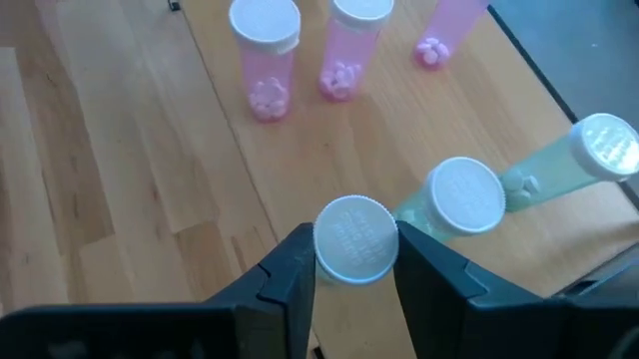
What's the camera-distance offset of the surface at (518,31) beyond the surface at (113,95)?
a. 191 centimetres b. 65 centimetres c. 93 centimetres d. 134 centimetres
d. 134 centimetres
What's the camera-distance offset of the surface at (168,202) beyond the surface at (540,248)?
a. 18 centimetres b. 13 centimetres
b. 13 centimetres
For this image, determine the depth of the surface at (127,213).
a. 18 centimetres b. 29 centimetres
b. 29 centimetres
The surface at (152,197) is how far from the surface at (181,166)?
4 centimetres
